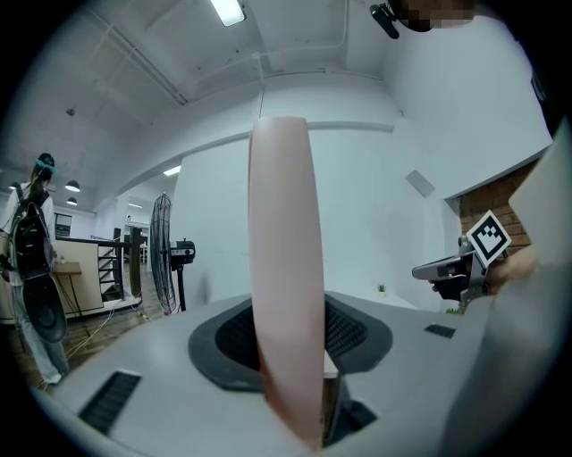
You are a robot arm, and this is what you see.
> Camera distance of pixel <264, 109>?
109.1 cm
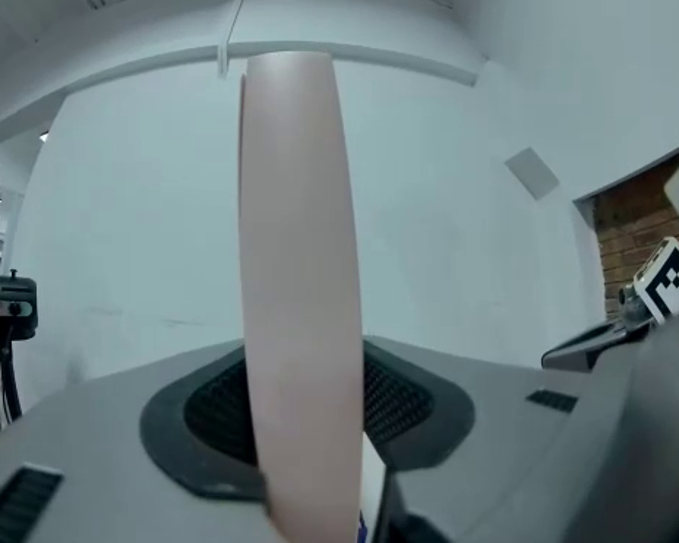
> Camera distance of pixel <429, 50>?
73.5 cm
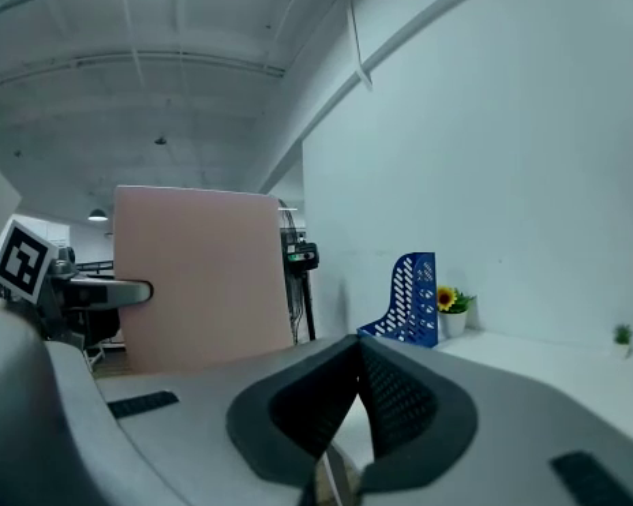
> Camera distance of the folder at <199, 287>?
28.7 cm
